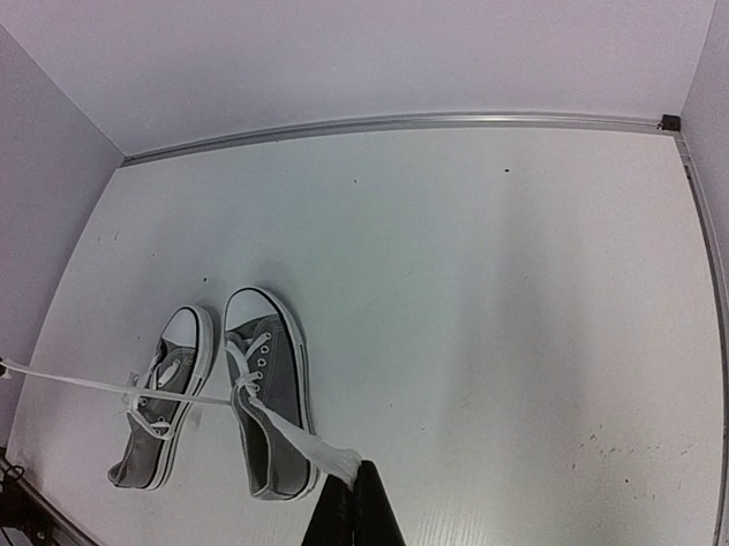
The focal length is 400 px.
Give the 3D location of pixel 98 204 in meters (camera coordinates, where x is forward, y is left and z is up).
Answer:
(0.758, 0.604, 0.157)

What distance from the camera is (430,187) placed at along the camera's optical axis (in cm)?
50.5

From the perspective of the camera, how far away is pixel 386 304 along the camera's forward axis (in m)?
0.447

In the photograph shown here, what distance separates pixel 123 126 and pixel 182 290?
502 mm

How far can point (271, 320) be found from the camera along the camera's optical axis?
43.3cm

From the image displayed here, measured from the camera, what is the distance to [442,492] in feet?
1.106

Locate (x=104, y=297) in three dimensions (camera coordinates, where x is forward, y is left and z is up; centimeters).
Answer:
(60.3, 46.2, -4.4)

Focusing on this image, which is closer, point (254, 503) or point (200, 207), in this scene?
point (254, 503)

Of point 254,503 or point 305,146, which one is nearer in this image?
point 254,503

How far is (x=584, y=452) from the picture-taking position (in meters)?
0.314

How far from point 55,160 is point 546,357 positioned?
98.0 cm

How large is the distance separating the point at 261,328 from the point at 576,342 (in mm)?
336

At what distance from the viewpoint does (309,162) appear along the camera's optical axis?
0.592 metres

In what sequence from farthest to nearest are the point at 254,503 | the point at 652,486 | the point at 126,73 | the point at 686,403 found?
the point at 126,73 → the point at 254,503 → the point at 686,403 → the point at 652,486

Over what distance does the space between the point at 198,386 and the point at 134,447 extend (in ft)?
0.376

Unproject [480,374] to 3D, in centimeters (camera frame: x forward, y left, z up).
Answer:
(38.0, -11.7, -10.2)

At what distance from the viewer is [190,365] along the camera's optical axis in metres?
0.444

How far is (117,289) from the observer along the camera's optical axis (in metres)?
0.600

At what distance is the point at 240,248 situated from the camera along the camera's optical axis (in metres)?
0.551

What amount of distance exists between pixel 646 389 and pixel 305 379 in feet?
1.199

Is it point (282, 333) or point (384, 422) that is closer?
point (384, 422)

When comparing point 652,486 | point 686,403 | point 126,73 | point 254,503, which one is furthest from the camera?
point 126,73

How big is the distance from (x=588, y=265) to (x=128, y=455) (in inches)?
22.62
